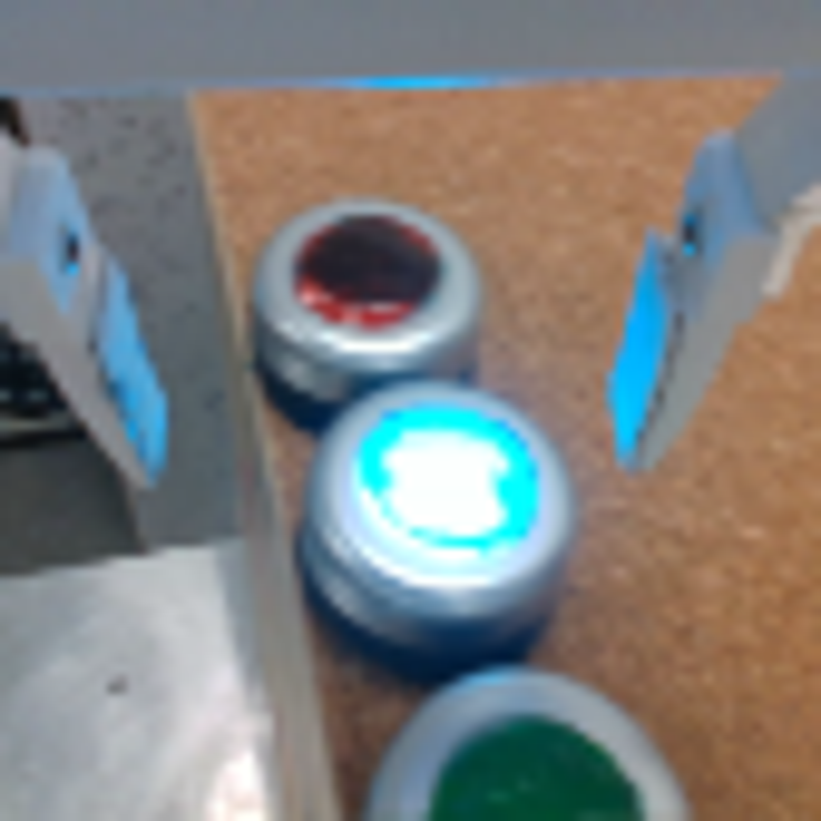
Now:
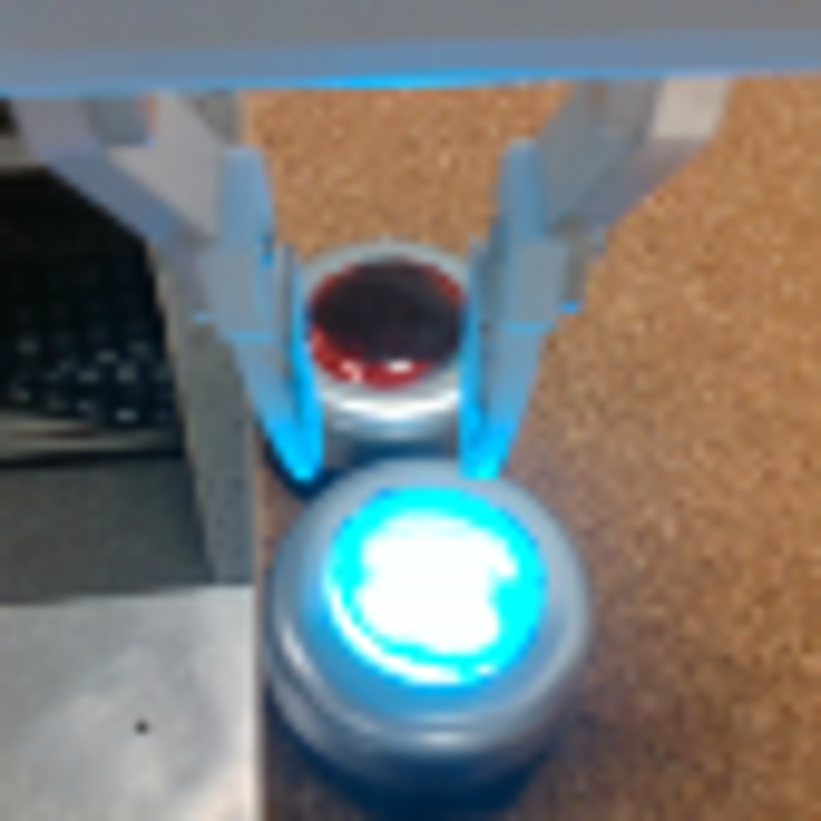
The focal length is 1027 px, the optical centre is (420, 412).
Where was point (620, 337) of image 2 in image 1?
[558, 271]
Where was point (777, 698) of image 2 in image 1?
[722, 563]
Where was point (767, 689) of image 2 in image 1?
[714, 554]
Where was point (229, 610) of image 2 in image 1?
[186, 571]
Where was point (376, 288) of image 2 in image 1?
[358, 241]
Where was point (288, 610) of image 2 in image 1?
[323, 512]
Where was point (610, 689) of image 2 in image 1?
[587, 566]
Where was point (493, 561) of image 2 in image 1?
[493, 463]
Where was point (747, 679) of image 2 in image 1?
[697, 548]
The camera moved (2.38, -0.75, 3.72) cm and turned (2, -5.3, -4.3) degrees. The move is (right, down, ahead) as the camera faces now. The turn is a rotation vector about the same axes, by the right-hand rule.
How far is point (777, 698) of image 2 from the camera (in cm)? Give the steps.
Match in image 1: (722, 563)
Lens distortion: small
With the camera's turn undone = (722, 563) rotated by (-2, 5.3, 4.3) degrees = (816, 632)
Parallax in y = 632 - 698 = -66 px
Pixels from centre = 632 - 412 = 220 px
Depth = (focal length * move down - pixels from centre * move ahead) / parallax = (1027 * (-0.75) - 220 * 3.72) / (-66) = (-770.25 - 818.4) / (-66) = -1588.65 / (-66) = 24.1 cm
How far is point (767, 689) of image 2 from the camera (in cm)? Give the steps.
Match in image 1: (714, 554)
Lens distortion: small
With the camera's turn undone = (714, 554) rotated by (-2, 5.3, 4.3) degrees = (808, 622)
Parallax in y = 622 - 689 = -67 px
Pixels from centre = 622 - 412 = 210 px
Depth = (focal length * move down - pixels from centre * move ahead) / parallax = (1027 * (-0.75) - 210 * 3.72) / (-67) = (-770.25 - 781.2) / (-67) = -1551.45 / (-67) = 23.2 cm
